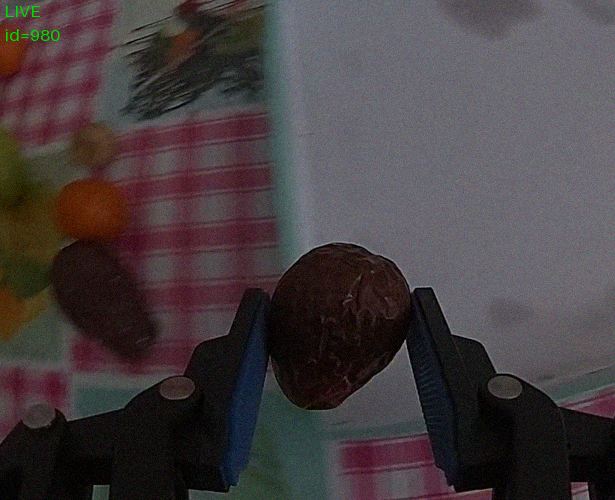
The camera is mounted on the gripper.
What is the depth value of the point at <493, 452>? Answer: It's roughly 6.7cm from the lens.
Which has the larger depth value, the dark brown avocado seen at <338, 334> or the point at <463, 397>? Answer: The farther one is the dark brown avocado seen at <338, 334>.
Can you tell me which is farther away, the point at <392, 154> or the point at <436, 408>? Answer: I think the point at <392, 154>.
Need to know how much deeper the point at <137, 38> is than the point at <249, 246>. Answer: Close to 4.3cm.
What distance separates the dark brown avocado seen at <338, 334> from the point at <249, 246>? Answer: Roughly 9.9cm.
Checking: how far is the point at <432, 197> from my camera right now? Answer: Approximately 18.9cm.
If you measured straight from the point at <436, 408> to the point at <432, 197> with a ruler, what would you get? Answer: 12.1cm
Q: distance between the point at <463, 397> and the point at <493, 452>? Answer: I get 1.3cm.
